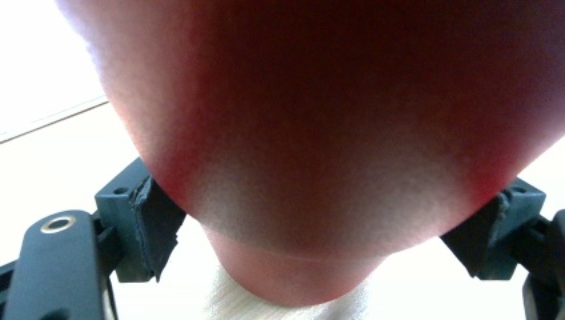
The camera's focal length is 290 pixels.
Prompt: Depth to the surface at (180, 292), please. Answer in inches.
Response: approx. 4.5 inches

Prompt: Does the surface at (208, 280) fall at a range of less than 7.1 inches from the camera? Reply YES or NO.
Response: YES

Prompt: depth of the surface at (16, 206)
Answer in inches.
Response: approx. 5.4 inches

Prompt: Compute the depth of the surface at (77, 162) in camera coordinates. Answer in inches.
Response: approx. 6.0 inches

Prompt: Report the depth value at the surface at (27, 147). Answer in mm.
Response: approx. 156 millimeters

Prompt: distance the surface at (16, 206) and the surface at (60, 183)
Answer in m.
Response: approx. 0.020 meters

